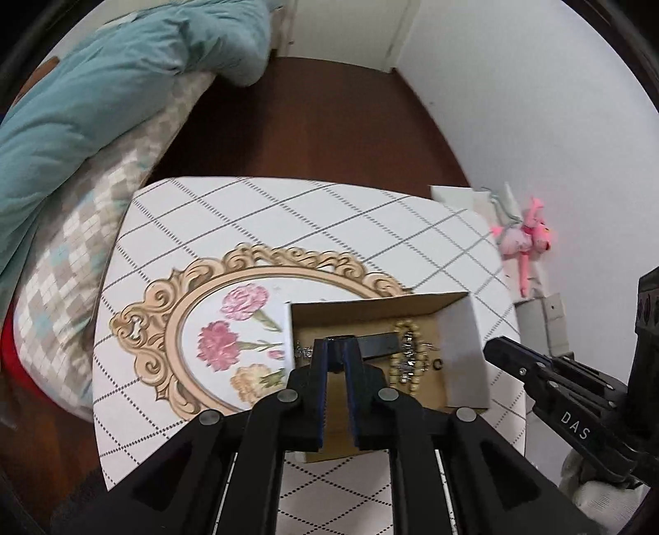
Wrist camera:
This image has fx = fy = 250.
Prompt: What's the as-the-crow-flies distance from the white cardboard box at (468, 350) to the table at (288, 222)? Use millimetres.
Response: approximately 245 millimetres

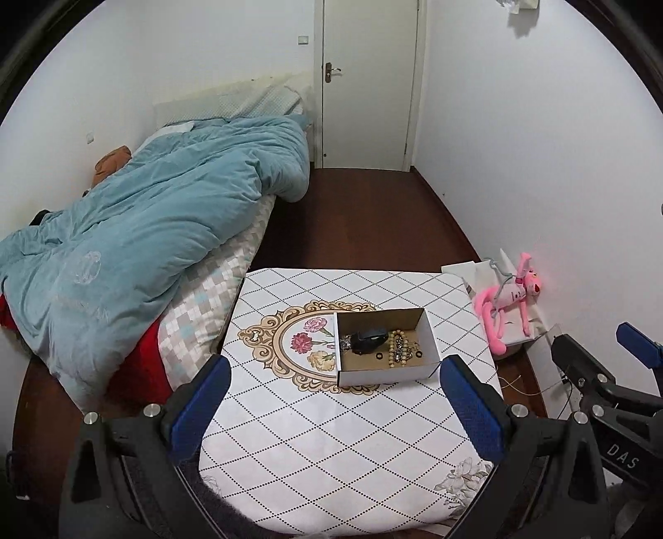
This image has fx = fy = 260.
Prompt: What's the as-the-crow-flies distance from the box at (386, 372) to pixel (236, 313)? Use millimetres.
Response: approximately 350 millimetres

